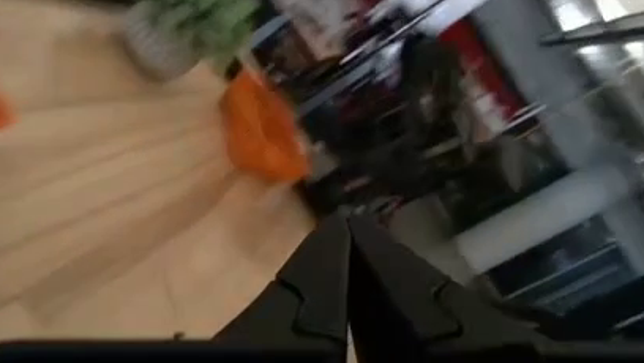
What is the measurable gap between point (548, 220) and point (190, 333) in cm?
457.8

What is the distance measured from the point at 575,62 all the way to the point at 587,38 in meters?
0.294

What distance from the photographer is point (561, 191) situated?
14.493ft

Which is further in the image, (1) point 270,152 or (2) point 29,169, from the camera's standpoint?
(1) point 270,152

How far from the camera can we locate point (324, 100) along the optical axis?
101.67 inches

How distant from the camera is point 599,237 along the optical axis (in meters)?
4.436

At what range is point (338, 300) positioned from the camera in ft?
0.227

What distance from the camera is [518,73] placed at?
4.142 metres

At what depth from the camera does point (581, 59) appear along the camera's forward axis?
4.002 m

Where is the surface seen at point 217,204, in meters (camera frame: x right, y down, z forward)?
(-0.116, 0.025, 0.561)

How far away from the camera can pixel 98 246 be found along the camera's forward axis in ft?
1.218

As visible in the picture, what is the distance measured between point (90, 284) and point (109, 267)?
0.025 metres

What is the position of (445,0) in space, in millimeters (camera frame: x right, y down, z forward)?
(588, -861, 2410)

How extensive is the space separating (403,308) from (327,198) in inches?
29.52

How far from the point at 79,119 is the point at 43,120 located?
0.042 m

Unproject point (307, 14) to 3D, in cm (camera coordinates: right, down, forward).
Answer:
(-7.1, -76.0, 229.6)

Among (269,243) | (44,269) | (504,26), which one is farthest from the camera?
(504,26)

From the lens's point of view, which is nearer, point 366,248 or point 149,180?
point 366,248

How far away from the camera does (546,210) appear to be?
14.706ft

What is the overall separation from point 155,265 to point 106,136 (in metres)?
0.126

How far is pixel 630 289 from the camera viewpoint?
76.3 centimetres

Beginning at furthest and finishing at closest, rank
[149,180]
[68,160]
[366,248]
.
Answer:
1. [149,180]
2. [68,160]
3. [366,248]

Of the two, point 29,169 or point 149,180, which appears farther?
point 149,180
